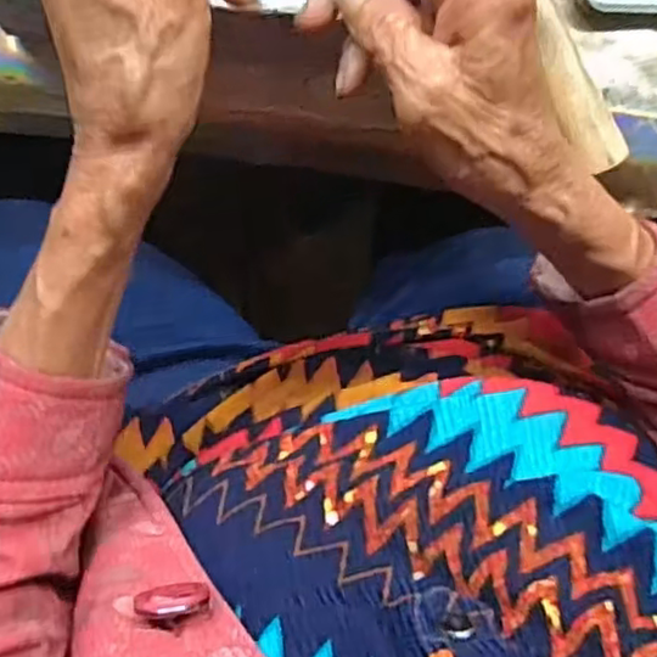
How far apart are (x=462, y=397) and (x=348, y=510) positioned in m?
0.065

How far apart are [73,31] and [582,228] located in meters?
0.180

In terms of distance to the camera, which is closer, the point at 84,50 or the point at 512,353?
the point at 84,50

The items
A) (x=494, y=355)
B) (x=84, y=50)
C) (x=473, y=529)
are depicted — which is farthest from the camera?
(x=494, y=355)

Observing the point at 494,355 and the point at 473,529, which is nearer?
the point at 473,529

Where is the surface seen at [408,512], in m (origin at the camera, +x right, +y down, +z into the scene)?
(0.027, 0.064, 0.286)

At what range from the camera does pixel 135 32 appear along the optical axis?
219 mm

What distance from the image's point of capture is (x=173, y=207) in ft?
2.704

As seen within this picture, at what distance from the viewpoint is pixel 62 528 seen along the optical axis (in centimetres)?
28.4

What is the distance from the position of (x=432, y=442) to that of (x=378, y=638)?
8.6cm

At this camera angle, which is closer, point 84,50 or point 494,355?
point 84,50

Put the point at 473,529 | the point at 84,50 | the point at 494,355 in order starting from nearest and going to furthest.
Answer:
1. the point at 84,50
2. the point at 473,529
3. the point at 494,355

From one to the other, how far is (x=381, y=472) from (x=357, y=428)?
2.7 cm

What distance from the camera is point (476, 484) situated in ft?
0.928

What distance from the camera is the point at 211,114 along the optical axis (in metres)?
0.418

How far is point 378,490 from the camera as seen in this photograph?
0.295 meters

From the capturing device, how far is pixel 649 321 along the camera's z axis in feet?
0.953

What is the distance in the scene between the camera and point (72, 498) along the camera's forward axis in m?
0.283

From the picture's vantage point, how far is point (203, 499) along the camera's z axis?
310mm

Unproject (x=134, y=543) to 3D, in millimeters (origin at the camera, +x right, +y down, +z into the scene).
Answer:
(-74, 79, 293)

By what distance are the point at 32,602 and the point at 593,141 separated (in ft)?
0.919

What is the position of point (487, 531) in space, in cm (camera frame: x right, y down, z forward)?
(5.2, 6.7, 27.5)

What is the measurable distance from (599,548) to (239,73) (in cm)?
29.0
